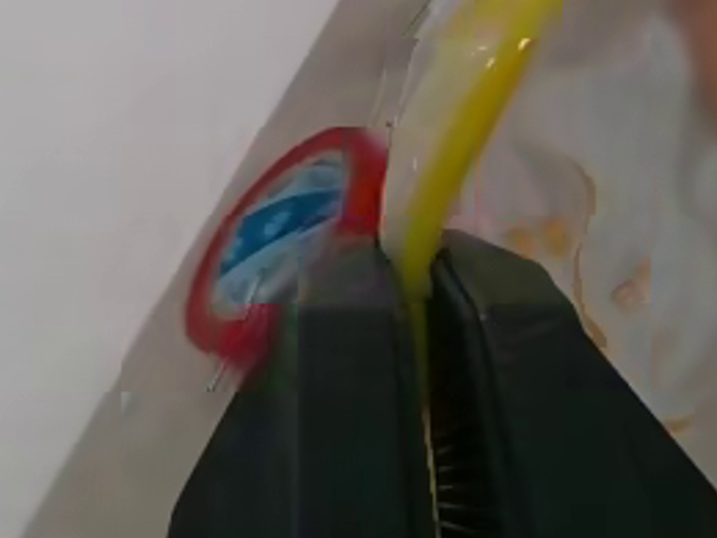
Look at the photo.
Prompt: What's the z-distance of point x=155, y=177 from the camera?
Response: around 754mm

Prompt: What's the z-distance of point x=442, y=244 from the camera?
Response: around 89mm

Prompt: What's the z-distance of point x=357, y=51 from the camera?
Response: around 628mm

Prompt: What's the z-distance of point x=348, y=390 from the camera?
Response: around 72mm

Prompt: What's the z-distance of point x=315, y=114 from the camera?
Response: around 616mm

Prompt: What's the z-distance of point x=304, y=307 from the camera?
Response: around 80mm

